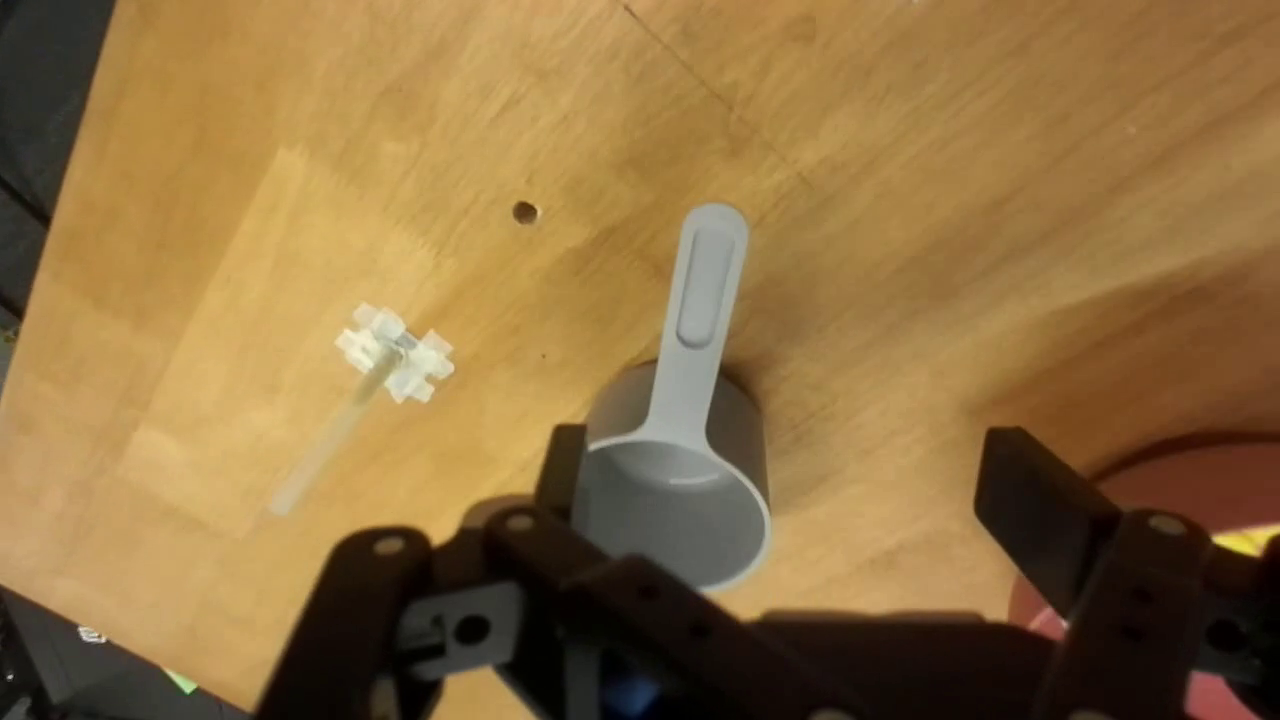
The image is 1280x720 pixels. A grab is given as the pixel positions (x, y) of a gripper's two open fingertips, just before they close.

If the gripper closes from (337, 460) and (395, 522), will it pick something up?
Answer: No

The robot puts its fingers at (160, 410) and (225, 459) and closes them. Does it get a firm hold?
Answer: No

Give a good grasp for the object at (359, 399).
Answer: [[287, 426], [349, 475]]

